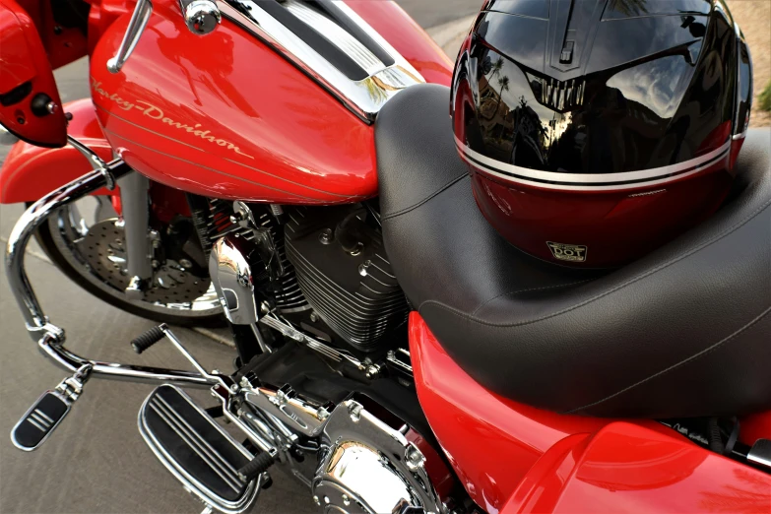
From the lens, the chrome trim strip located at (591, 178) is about 3.5 feet away.
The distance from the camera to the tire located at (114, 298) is 6.5 feet.
